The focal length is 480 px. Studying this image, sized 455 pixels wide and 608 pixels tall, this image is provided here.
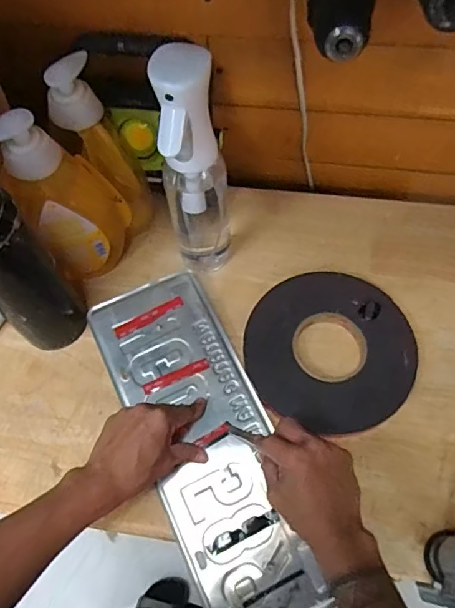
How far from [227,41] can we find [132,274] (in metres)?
0.300

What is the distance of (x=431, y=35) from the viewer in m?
0.513

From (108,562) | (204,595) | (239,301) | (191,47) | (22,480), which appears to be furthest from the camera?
(108,562)

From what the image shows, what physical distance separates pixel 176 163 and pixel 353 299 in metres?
0.261

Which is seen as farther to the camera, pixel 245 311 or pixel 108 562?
pixel 108 562

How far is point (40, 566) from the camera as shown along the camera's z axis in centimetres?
38.0

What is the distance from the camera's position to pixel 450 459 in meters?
0.508

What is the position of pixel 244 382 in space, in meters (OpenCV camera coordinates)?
(0.019, 0.087, 0.542)

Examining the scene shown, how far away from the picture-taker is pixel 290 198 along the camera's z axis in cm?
66.4

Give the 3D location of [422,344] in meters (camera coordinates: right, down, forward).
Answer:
(0.230, 0.047, 0.571)

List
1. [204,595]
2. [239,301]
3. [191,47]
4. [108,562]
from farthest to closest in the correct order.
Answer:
[108,562] > [239,301] > [204,595] > [191,47]

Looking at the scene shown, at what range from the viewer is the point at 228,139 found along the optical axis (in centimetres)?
67.3

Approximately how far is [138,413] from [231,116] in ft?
1.346

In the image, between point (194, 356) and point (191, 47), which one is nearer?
point (191, 47)

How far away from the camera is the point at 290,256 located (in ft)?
2.057

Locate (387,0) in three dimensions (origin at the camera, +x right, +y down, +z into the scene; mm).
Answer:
(162, -308, 491)

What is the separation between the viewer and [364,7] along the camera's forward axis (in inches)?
13.97

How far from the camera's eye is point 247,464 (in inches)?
20.06

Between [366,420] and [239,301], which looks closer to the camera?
[366,420]

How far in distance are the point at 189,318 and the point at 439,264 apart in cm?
32.3

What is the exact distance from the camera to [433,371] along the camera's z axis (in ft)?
1.827

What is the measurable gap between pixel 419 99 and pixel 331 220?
0.174 metres

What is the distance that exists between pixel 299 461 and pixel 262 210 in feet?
1.160
